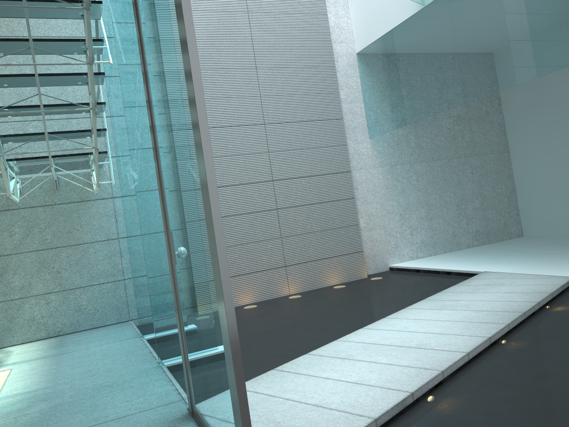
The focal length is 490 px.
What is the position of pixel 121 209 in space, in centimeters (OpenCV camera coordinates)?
(-134, 11, 406)

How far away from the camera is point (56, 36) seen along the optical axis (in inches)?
188

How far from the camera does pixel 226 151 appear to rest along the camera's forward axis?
5.15 metres

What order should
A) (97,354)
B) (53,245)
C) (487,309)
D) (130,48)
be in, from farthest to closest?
1. (53,245)
2. (97,354)
3. (487,309)
4. (130,48)

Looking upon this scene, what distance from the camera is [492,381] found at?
2.18 m

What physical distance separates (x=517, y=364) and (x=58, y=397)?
7.80 feet

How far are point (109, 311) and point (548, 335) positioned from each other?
12.3 ft

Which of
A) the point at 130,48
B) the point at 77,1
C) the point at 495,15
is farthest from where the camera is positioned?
the point at 495,15

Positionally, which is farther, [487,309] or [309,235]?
[309,235]

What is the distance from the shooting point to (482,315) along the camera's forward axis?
3.07 m

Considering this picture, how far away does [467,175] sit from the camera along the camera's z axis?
664 cm

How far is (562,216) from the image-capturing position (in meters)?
6.35

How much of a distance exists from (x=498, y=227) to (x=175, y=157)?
598 cm

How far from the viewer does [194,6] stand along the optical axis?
16.9ft

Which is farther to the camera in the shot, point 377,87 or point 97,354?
point 377,87

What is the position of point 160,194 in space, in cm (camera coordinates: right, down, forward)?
(-55, -1, 220)

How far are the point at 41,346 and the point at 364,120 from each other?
422cm

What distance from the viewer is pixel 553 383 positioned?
2063 millimetres

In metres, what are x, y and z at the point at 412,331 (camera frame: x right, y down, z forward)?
(0.76, 0.81, 2.94)

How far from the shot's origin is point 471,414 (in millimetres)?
1891

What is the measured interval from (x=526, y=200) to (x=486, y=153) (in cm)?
86

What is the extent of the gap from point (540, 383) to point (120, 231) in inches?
139
